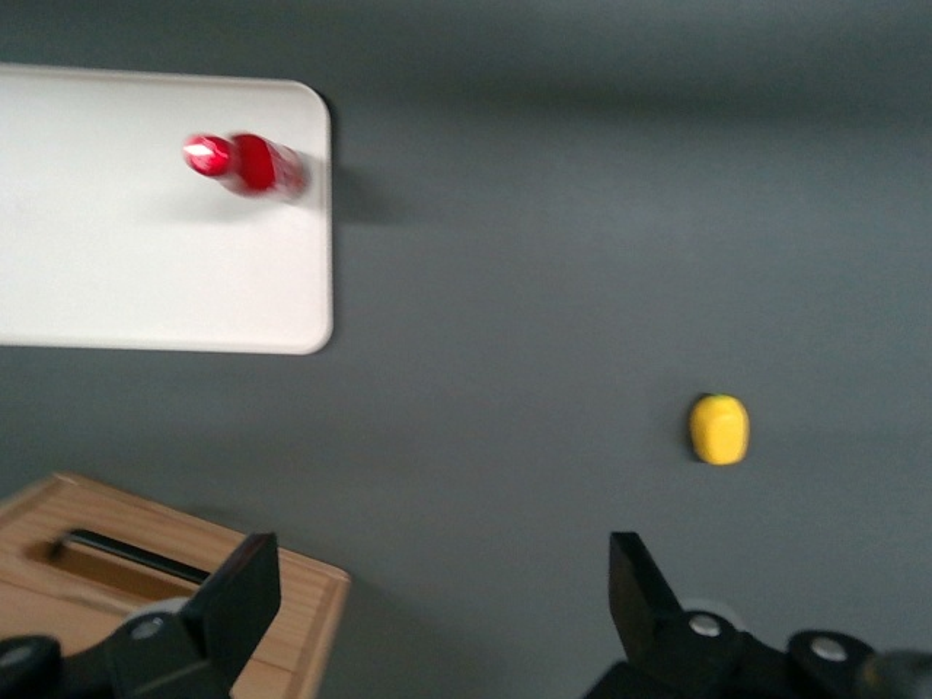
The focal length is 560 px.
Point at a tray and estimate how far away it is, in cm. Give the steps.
Location: (147, 246)
Endpoints: (161, 349), (170, 77)
Span in pixels = √((170 - 161)² + (349 - 77)²) = 272 px
Real span ≈ 26.8 cm
Depth = focal length · real span / span in pixels = 560 · 26.8 / 272 = 55.2 cm
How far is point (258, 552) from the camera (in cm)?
12.9
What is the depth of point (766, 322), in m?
0.605
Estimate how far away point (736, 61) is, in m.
0.547
